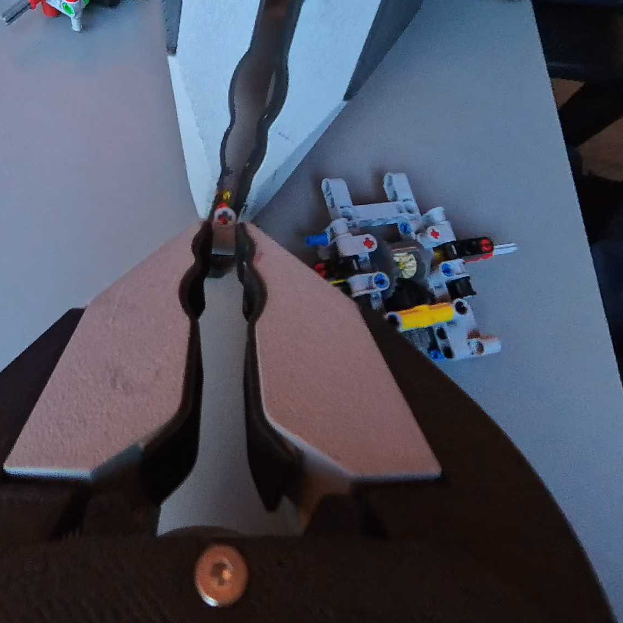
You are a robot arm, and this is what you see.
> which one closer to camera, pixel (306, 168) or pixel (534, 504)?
pixel (534, 504)
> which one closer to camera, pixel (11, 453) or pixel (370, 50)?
pixel (11, 453)
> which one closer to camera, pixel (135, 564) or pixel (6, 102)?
pixel (135, 564)
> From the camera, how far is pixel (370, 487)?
69 mm
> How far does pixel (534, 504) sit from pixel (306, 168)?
174 mm
